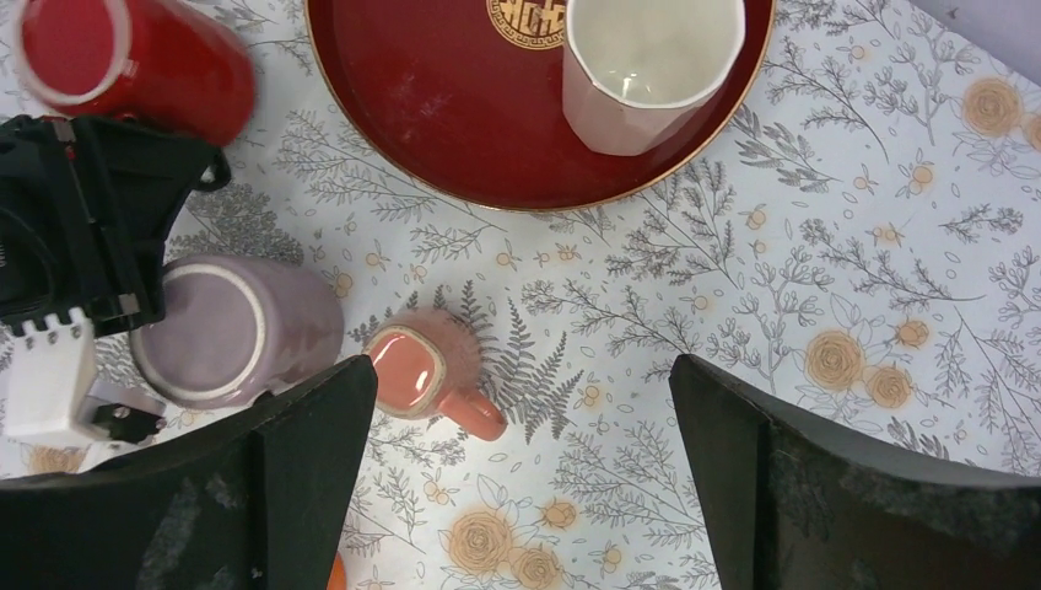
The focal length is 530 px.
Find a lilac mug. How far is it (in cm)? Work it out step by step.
Location: (231, 330)
Edge pixels: (237, 256), (237, 403)
Span in pixels = 403 − 256 = 147 px
Actual span ≈ 7.7 cm
Distance = focal length × actual span ÷ span in pixels = 530 × 7.7 ÷ 147 = 27.8 cm
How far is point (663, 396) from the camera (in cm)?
35.3
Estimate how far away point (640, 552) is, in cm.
35.0
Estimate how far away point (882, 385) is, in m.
0.35
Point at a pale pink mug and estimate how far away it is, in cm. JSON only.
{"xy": [651, 68], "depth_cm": 32.5}
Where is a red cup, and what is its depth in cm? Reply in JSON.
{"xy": [136, 63], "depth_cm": 25.5}
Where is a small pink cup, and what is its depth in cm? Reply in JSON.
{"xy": [424, 379], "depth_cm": 26.8}
